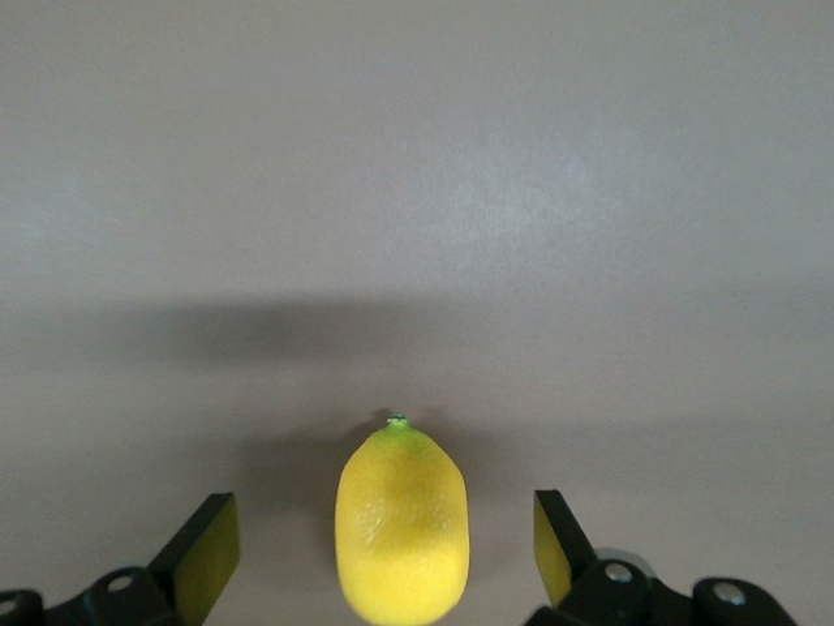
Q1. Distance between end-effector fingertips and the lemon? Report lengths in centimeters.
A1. 4.1 cm

